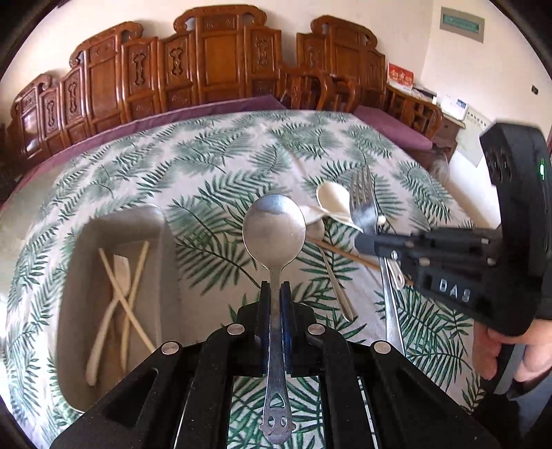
how far away is the point at (x=186, y=323) from the point at (x=443, y=179)
Answer in cm. A rough figure will do. Reply in plain English.

Around 190 cm.

Would you say the grey tray at pixel (x=169, y=262) lies more than 10 cm from where the camera is? Write 1 for yes and 0 for no.

1

Please determine how far apart the metal spoon at pixel (x=274, y=231) and the grey tray at pixel (x=169, y=262) are. Answer in cm. A rough figure will do. Reply in plain English.

I get 11 cm.

How far do you reckon the point at (x=198, y=212) is from the point at (x=194, y=68) in cm? A rough figure will do. Reply in plain English.

Best guess: 108 cm.

Would you say the point at (x=198, y=212) is behind the metal spoon at pixel (x=274, y=231), depth-wise, from the camera's view? Write 1 for yes and 0 for no.

1

When you look at this picture and think about how far things are from the camera, which would you say is nearer, the point at (x=443, y=179) or the point at (x=365, y=224)? Reply in plain English.

The point at (x=365, y=224), by the look of it.

What's the 3D distance the point at (x=365, y=224) to the point at (x=314, y=364) in cm? A rough figure will do. Reply in plain English.

About 13 cm.

Work out how far the point at (x=314, y=364) is from the camera's viewpoint. Answer in cm. A rough figure will do. Reply in plain English.

6 cm from the camera.

